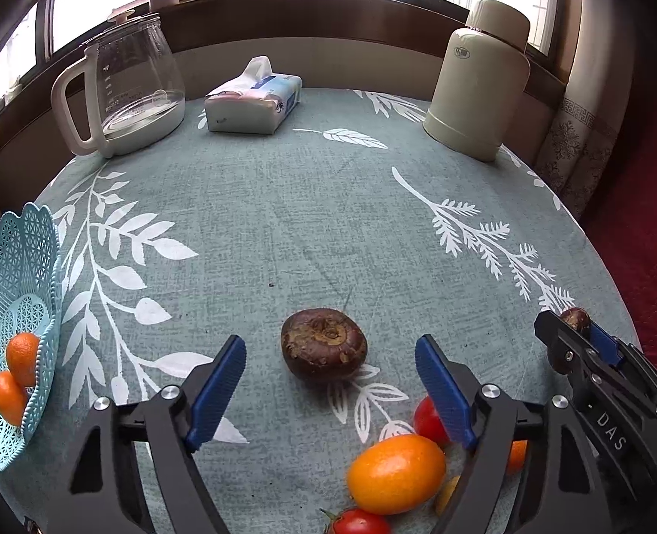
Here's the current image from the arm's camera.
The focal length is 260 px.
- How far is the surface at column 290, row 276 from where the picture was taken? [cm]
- Approx. 16.4 cm.
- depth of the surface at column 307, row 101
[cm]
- Approx. 35.3 cm.
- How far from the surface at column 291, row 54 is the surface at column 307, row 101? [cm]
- Approx. 17.3 cm.
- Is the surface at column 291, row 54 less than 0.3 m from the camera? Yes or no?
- No.
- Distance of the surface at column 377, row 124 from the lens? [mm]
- Approx. 320 mm.
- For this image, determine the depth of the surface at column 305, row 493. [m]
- Approx. 0.090 m.
